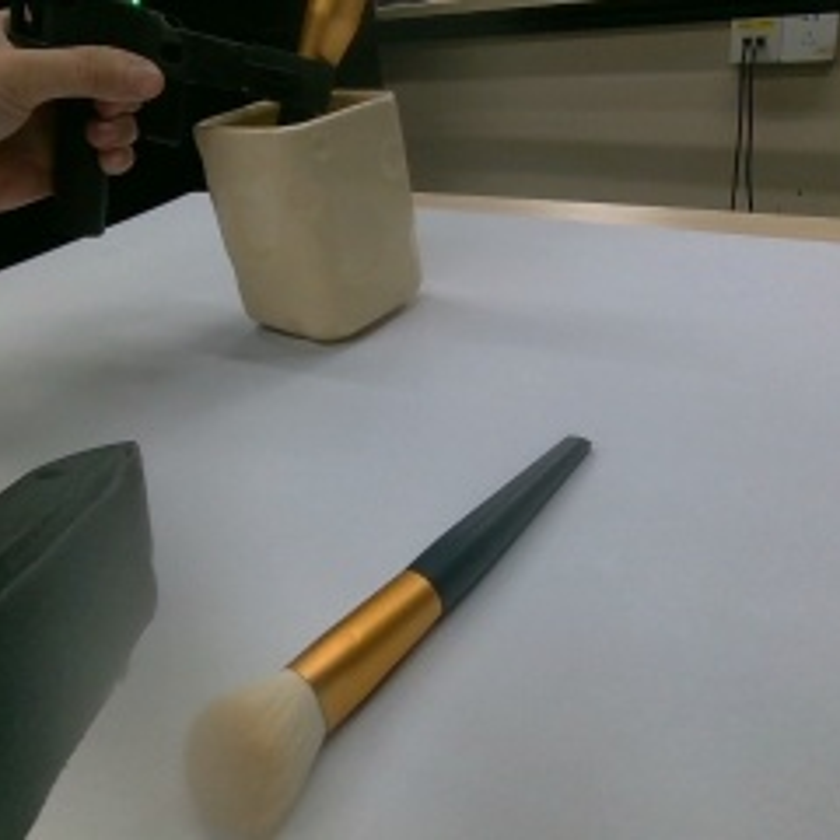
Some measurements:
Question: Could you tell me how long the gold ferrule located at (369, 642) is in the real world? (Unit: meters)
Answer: I make the gold ferrule located at (369, 642) about 0.043m.

